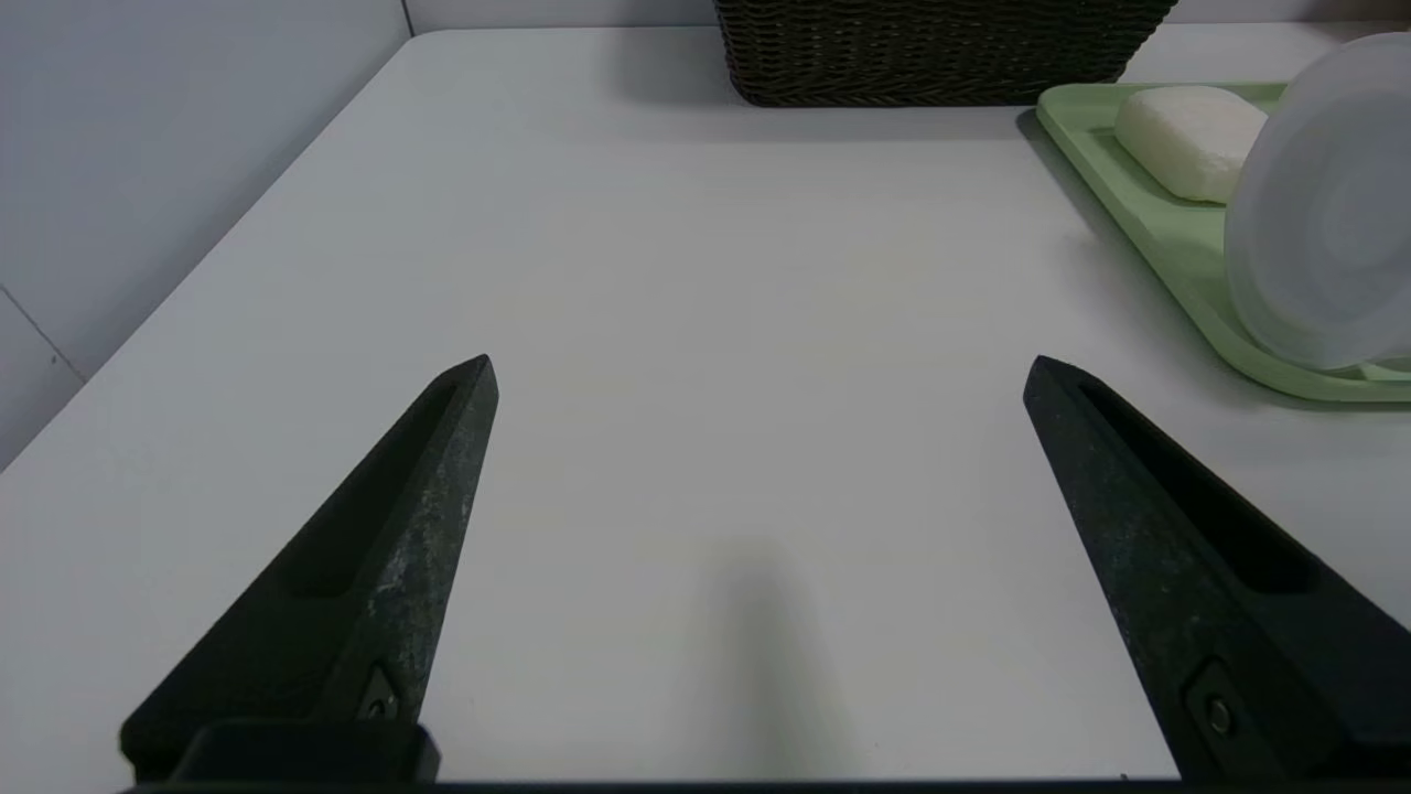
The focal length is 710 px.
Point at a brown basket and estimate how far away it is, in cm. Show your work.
Position in the image: (816, 51)
Edges: (726, 52), (1133, 52)
Size in pixels = 1133 - 726 = 407 px
True size ≈ 23.7 cm
Depth = focal length * true size / size in pixels = 710 * 23.7 / 407 = 41.3 cm
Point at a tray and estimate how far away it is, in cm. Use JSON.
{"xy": [1173, 227], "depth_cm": 31.9}
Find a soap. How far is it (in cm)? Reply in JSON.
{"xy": [1187, 125], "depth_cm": 33.7}
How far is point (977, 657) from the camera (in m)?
0.186
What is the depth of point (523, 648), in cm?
19.2
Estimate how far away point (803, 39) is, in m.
0.402
